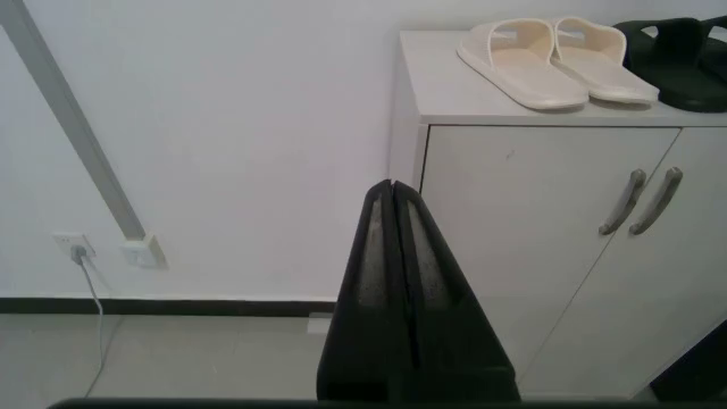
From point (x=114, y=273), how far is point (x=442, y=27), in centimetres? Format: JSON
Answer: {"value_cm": 100.3}
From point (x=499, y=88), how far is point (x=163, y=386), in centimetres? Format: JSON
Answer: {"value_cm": 105.7}
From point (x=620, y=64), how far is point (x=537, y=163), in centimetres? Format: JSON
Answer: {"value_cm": 17.9}
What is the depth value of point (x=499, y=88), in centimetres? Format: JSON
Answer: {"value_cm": 42.4}
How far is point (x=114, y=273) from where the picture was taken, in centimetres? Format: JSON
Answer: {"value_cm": 99.2}
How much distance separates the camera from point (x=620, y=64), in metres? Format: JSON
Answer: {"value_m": 0.445}
